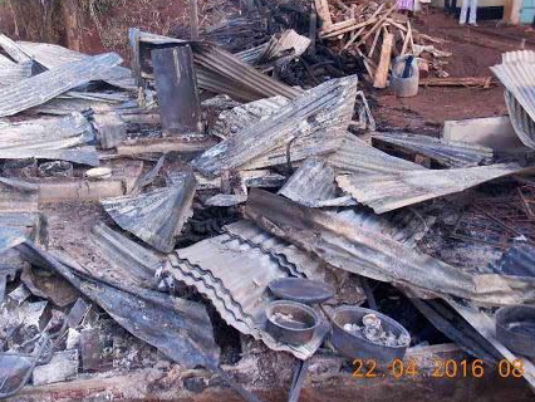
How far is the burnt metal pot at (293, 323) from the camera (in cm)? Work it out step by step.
Edges: (264, 322), (321, 322)
Real span ≈ 32.5 cm
Span in the image = 321 - 264 = 57 px
Focal length ≈ 530 px
Depth = focal length × real span / span in the image = 530 × 32.5 / 57 = 302.2 cm
